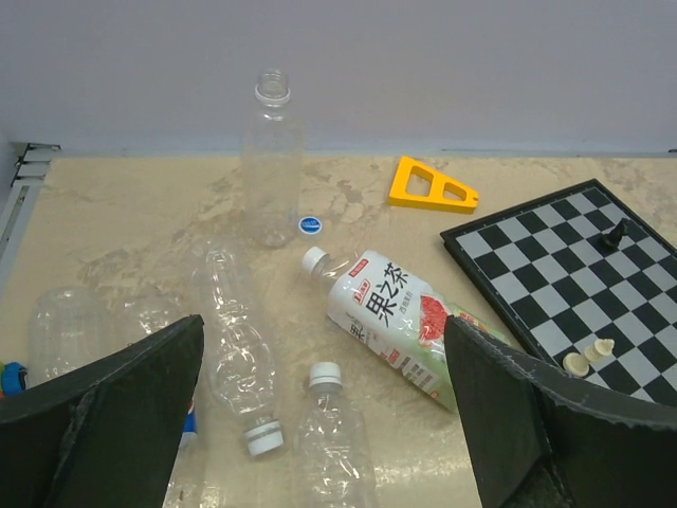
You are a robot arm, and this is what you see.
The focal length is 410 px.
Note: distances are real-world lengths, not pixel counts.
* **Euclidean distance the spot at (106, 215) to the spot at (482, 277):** 46.6 centimetres
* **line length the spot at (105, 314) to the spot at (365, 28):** 44.4 centimetres
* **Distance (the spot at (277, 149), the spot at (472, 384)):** 33.0 centimetres
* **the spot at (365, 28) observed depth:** 51.2 centimetres
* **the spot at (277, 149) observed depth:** 39.8 centimetres
